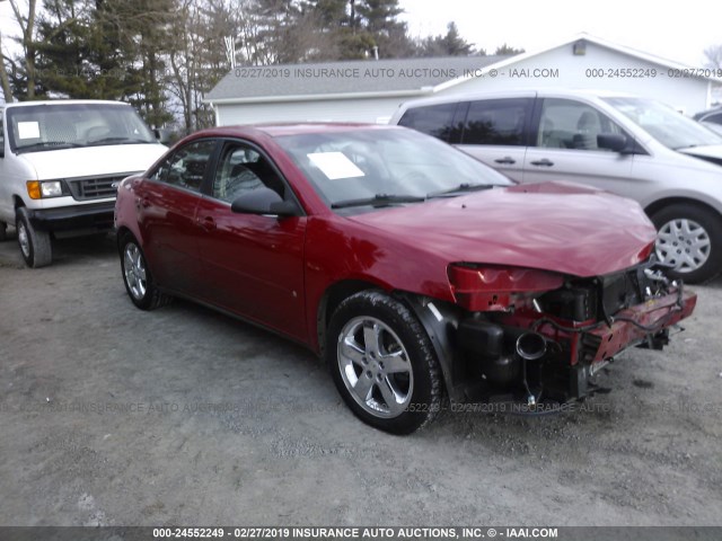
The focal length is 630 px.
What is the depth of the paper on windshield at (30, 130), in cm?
805.5
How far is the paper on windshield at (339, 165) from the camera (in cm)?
391.0
